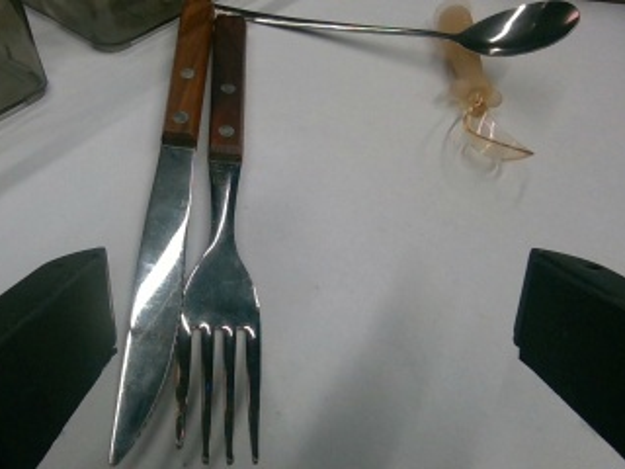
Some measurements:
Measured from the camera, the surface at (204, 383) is 11 centimetres away.
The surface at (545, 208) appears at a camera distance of 19 centimetres.
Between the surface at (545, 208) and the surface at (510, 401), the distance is 9 centimetres.
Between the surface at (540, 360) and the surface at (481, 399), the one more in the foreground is the surface at (540, 360).
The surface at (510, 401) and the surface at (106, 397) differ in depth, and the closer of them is the surface at (106, 397).
